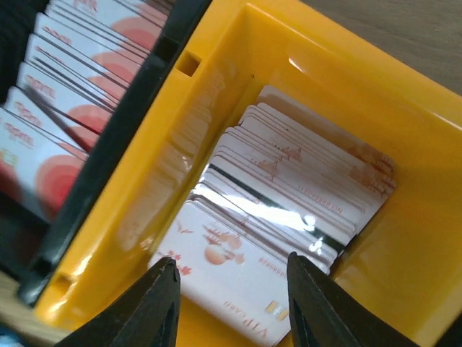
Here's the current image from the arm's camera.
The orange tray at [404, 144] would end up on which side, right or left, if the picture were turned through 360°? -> Right
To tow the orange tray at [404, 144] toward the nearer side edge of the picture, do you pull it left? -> No
